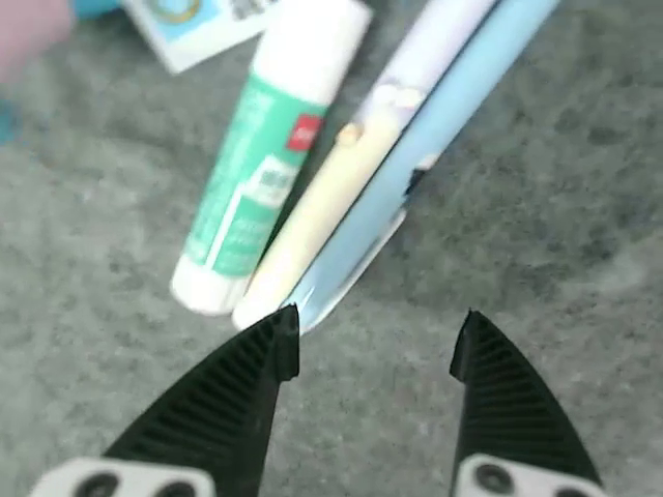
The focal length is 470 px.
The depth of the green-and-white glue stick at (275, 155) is 11.5 cm.
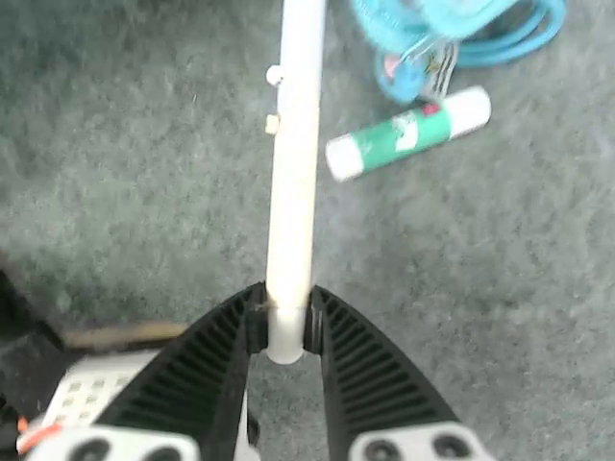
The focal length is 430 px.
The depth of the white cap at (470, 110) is 23.3 cm.
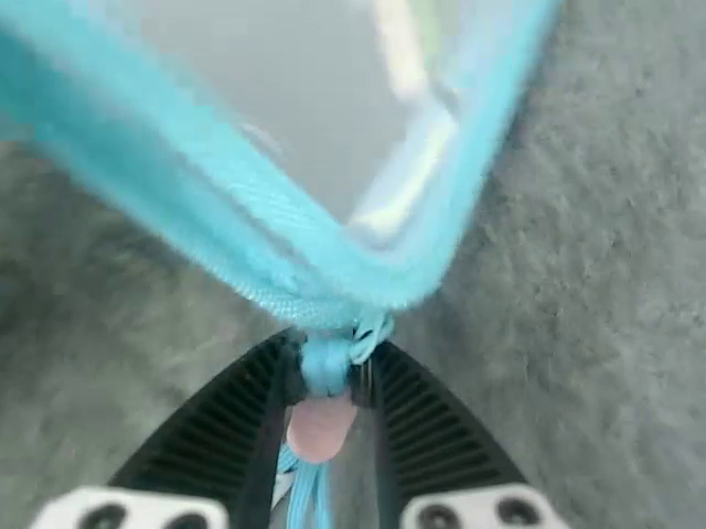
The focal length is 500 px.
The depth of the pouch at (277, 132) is 21.1 cm.
